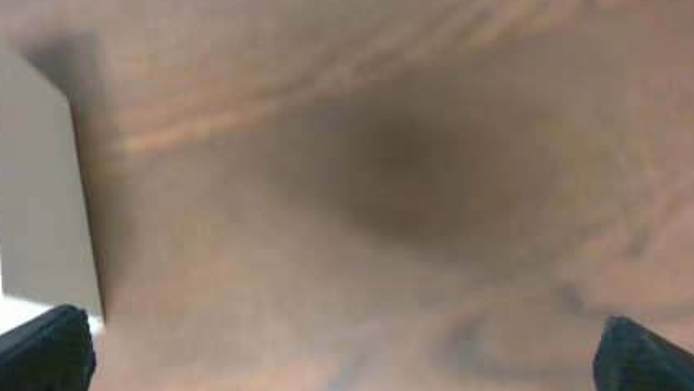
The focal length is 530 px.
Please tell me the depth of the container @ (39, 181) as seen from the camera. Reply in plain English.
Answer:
Approximately 12.6 inches.
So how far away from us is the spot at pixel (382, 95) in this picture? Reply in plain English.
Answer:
15.2 inches, roughly.
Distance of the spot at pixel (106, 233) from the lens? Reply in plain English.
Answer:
Somewhere near 14.6 inches.
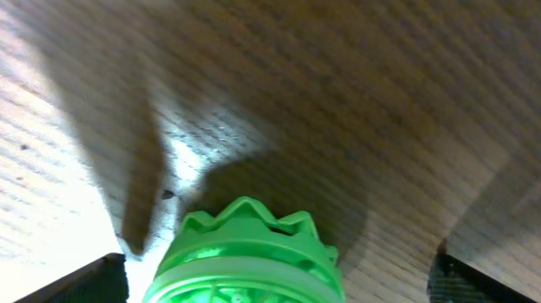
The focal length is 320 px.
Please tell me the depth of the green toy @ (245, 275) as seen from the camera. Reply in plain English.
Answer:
Approximately 2.7 inches.
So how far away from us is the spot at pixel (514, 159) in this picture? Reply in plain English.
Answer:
2.8 inches, roughly.
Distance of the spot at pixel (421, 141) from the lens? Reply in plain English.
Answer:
Somewhere near 2.8 inches.
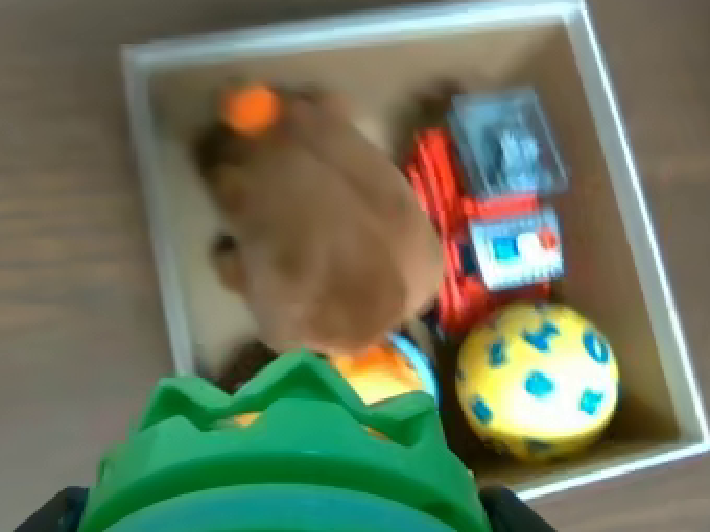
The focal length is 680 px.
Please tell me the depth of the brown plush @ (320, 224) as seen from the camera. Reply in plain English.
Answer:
Approximately 10.2 inches.
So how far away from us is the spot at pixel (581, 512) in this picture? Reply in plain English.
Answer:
14.0 inches, roughly.
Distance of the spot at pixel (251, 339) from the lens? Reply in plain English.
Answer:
Somewhere near 12.9 inches.
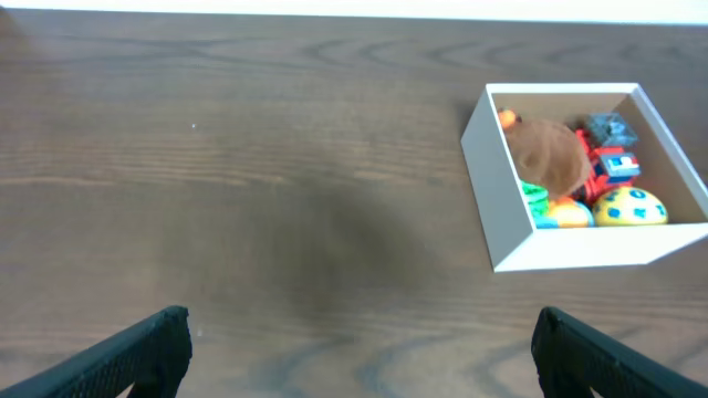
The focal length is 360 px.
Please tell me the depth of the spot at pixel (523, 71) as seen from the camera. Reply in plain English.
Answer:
Approximately 22.4 inches.
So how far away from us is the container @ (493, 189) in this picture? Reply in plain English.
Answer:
15.4 inches, roughly.
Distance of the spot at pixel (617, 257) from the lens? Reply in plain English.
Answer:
Somewhere near 15.2 inches.
